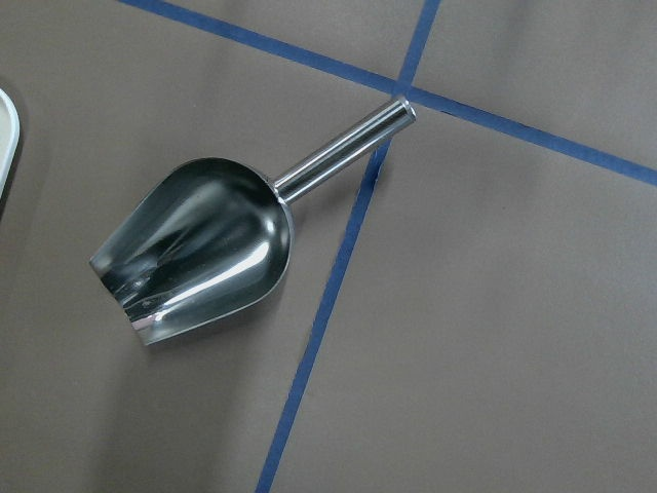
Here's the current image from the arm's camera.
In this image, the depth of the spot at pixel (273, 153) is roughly 0.332 m.
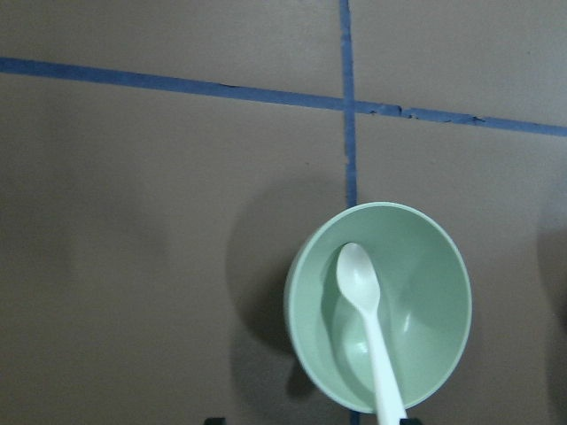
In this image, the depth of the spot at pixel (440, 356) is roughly 0.290 m.
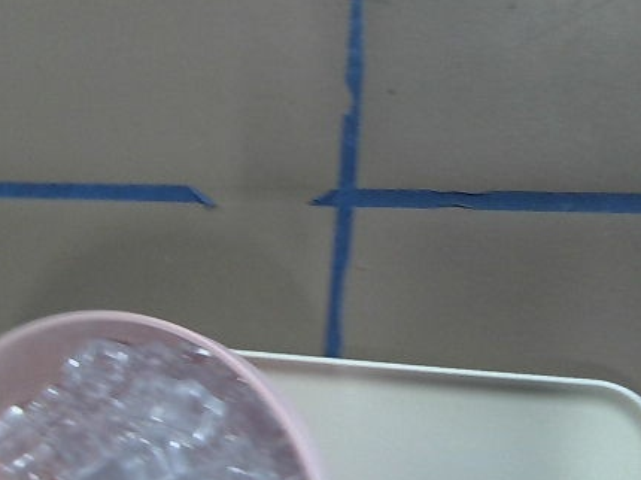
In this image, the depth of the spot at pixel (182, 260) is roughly 0.392 m.
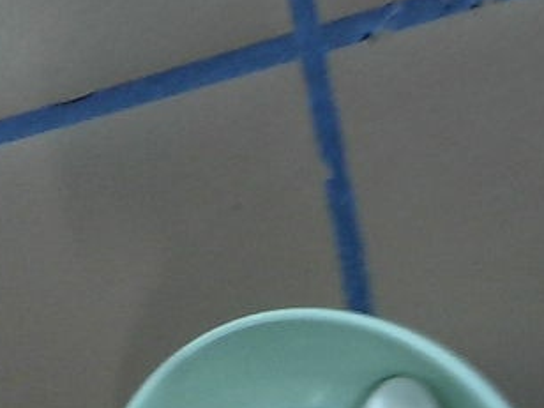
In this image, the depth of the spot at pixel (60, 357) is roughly 0.316 m.
